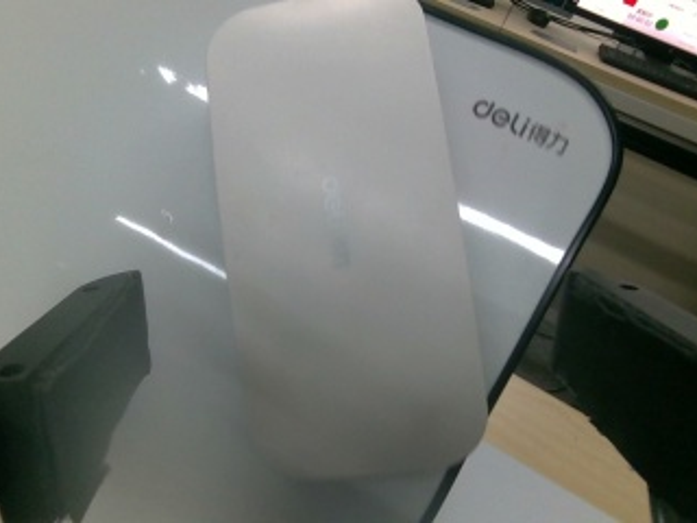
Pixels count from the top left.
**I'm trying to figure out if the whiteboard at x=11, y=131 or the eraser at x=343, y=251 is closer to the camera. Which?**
eraser

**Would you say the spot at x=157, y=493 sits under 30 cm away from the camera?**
yes

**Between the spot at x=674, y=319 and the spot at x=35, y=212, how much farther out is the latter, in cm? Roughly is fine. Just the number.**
8

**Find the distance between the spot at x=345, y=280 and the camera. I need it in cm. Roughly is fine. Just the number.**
13

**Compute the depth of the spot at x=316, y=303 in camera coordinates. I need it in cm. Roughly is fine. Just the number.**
14

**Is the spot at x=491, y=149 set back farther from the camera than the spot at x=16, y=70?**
no

